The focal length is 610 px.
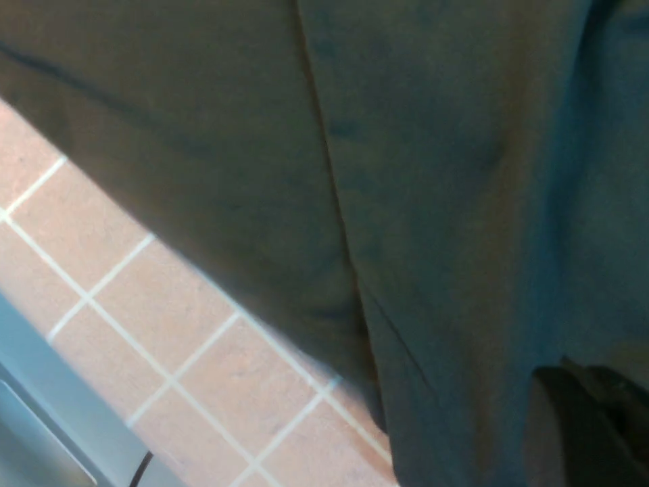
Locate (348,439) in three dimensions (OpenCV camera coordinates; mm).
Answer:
(10, 82, 255)

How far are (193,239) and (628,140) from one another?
0.18 meters

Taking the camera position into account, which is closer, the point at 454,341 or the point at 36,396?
the point at 454,341

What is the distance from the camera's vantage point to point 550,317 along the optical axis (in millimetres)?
247

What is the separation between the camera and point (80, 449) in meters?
0.44

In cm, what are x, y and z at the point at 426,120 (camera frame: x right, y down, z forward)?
(4.2, -5.1, 25.5)

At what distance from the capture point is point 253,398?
0.847 feet

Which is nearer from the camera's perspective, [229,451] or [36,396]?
[229,451]

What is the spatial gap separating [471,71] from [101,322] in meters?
0.19

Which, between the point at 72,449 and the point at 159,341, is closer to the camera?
the point at 159,341

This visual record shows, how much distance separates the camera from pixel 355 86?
258mm

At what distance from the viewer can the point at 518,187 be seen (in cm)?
25.1

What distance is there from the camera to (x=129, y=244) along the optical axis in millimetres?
265

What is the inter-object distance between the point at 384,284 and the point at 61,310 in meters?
0.14

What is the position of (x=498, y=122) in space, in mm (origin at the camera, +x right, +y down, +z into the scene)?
(72, -50, 253)

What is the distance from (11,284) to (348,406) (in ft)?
0.50

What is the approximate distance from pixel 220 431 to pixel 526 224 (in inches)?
6.05

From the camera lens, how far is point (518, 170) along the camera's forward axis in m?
0.25

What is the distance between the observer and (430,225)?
253mm

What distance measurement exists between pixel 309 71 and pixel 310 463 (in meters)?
0.16

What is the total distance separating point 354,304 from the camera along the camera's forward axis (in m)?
0.26
